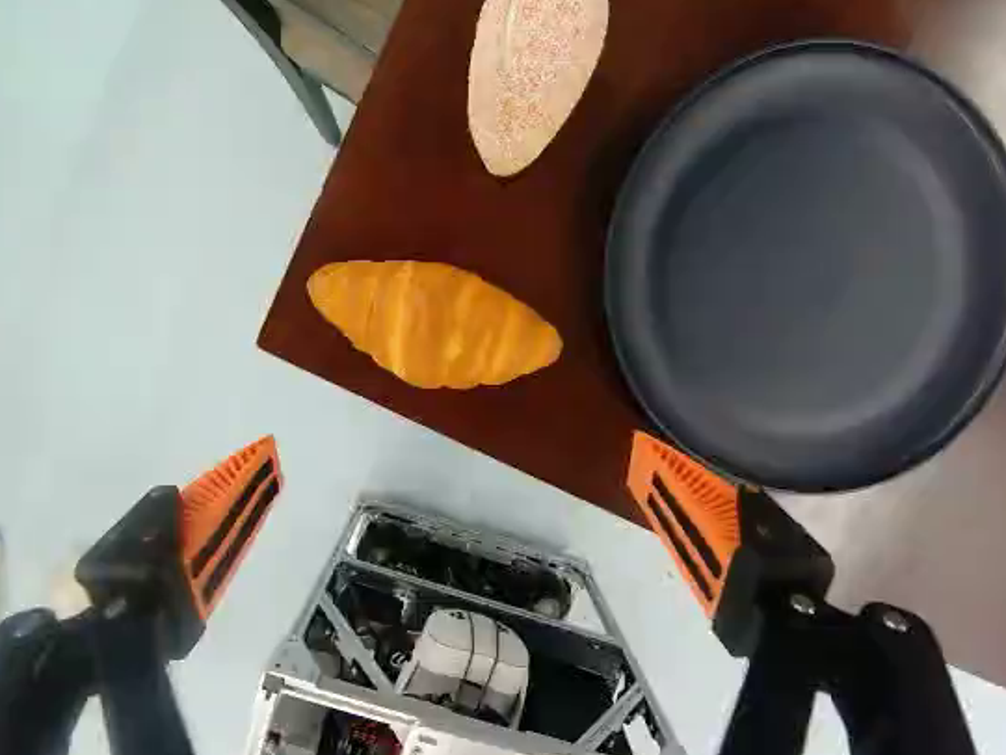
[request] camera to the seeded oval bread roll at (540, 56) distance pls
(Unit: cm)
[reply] About 20.0 centimeters.
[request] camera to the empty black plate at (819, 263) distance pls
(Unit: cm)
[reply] About 25.9 centimeters.
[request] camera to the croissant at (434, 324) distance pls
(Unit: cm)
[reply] About 22.4 centimeters.
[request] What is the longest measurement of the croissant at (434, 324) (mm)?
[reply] About 121 millimeters.
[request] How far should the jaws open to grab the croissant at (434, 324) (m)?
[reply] About 0.067 meters.
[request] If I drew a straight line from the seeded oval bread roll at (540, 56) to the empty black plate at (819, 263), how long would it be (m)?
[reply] About 0.203 meters.
